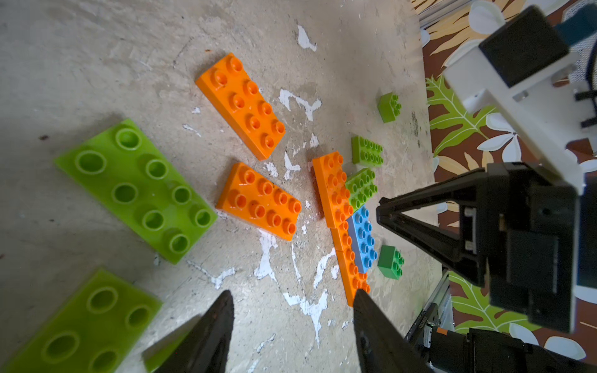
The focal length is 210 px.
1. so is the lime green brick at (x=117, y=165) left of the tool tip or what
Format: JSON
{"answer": true}
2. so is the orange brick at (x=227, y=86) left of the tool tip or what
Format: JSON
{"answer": true}
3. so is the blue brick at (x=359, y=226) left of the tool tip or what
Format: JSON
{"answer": false}
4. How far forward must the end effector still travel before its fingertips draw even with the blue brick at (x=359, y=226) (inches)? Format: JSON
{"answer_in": 4.7}
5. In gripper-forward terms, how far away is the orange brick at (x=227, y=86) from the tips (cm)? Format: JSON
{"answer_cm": 8.3}
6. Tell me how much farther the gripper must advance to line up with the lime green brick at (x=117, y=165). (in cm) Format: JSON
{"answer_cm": 2.3}
